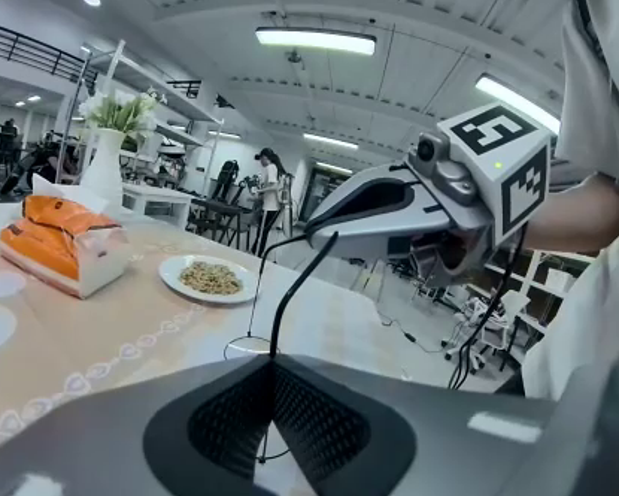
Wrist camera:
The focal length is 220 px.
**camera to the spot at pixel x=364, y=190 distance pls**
Approx. 7.8 inches.

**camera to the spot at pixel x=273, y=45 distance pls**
Approx. 89.7 inches.

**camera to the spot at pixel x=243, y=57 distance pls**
Approx. 102.5 inches.

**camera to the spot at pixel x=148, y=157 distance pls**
Approx. 75.6 inches.

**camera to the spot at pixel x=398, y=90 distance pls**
Approx. 109.7 inches.

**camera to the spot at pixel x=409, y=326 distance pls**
Approx. 102.8 inches.

